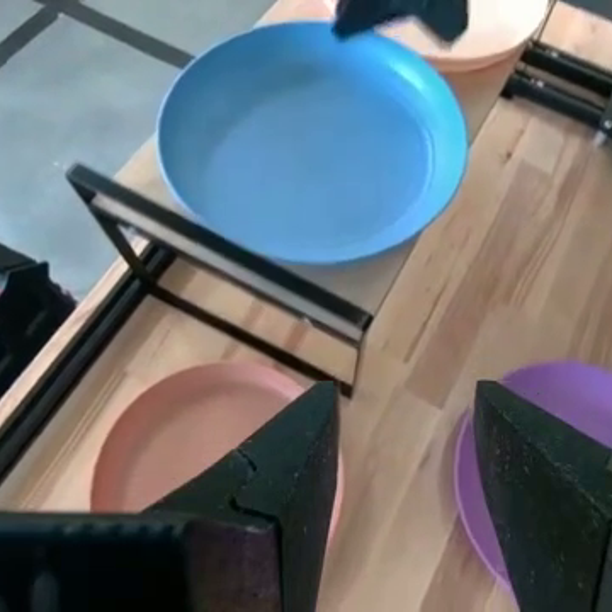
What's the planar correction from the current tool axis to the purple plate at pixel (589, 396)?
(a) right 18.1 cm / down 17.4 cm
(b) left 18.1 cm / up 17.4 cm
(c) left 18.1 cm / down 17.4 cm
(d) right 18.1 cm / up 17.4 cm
(a)
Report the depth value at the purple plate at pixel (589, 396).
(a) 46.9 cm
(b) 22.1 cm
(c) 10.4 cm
(a)
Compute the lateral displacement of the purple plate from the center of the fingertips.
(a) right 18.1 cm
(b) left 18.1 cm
(a)
